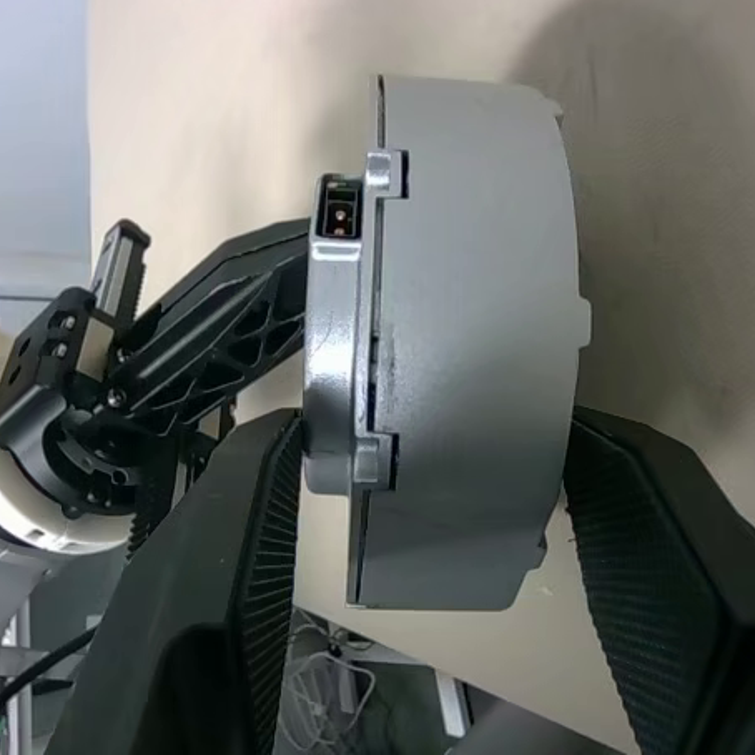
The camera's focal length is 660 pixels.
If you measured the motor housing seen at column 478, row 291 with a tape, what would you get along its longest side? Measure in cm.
8.0
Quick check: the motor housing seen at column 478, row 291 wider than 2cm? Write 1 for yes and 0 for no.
1
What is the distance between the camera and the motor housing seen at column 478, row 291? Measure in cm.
8.0
